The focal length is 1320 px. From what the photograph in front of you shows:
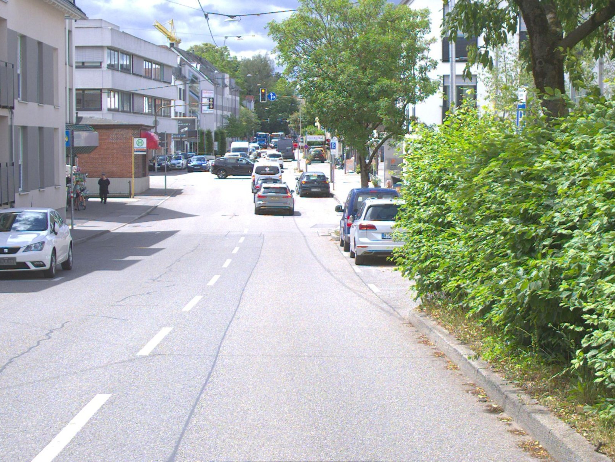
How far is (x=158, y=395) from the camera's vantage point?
10.2 meters

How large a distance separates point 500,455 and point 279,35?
127ft

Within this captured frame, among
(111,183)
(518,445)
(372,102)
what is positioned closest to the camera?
(518,445)

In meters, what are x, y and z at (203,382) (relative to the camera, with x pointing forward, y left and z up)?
(11.25, 0.89, -1.28)

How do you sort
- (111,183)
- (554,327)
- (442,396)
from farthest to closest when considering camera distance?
(111,183) → (442,396) → (554,327)

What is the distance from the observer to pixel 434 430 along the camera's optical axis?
29.2ft

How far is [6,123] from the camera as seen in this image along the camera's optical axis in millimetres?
40301

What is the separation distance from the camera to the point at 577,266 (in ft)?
25.1

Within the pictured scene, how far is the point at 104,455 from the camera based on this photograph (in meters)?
7.89

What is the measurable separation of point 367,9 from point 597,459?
3719 cm

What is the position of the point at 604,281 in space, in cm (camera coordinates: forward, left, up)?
(759, -171, -29)

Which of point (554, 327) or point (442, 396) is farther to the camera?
point (442, 396)

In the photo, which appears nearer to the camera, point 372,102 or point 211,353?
point 211,353

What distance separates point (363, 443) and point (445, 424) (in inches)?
37.7

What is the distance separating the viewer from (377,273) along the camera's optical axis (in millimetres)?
28448

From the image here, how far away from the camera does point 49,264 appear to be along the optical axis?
26459 mm

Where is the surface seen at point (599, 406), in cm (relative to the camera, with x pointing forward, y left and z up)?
(861, -191, -114)

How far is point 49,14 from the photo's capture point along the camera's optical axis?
4482 cm

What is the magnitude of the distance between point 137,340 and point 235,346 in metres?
1.16

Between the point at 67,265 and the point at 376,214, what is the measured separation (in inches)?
289

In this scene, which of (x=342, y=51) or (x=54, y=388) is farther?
(x=342, y=51)

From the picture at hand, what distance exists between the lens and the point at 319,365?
1242cm

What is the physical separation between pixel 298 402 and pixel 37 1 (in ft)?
114
